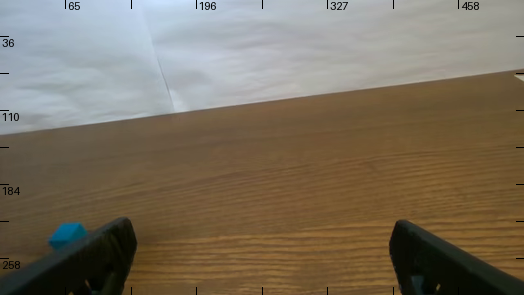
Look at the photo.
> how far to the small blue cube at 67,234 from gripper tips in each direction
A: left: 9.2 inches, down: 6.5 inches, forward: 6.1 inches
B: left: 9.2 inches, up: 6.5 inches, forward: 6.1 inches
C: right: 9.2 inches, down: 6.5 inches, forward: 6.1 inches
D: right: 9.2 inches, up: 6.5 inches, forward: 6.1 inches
A
